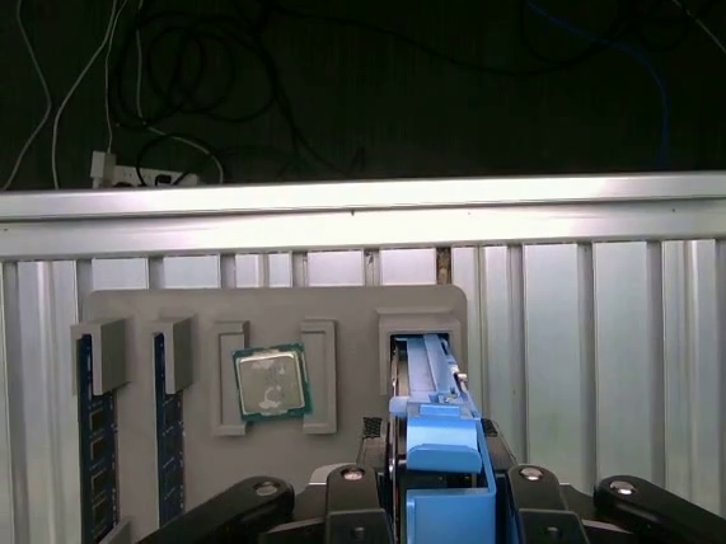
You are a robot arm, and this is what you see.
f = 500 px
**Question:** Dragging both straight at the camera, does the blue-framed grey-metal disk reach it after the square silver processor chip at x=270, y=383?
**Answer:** no

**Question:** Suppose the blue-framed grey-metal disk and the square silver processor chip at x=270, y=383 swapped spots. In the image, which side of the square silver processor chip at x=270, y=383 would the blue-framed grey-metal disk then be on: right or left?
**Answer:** left

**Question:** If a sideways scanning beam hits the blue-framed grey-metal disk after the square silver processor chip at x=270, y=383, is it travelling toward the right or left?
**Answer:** right

